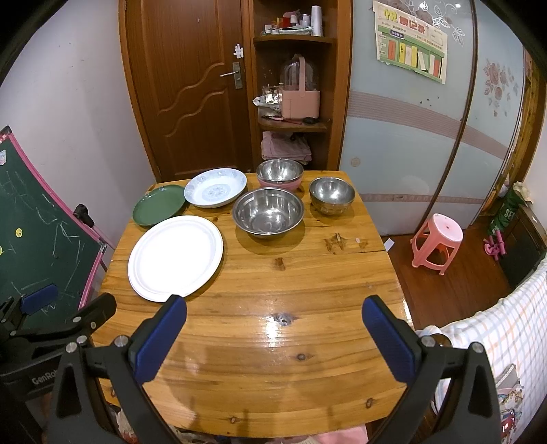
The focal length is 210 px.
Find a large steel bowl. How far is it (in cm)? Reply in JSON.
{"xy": [267, 211], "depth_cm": 48.2}
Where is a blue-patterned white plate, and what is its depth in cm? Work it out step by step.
Pixel: (215, 187)
Edge pixels: (185, 199), (246, 176)
Apparent span = sqrt((246 - 185)^2 + (199 - 176)^2) = 65 px
True span: about 17.7 cm
Distance = focal length * true span / apparent span = 210 * 17.7 / 65 = 57.2 cm
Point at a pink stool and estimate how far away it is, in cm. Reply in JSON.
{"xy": [437, 243], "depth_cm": 94.0}
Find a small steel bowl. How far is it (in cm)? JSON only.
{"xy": [331, 195], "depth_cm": 48.8}
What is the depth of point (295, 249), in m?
0.42
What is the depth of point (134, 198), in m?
1.24
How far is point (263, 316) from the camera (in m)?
0.33
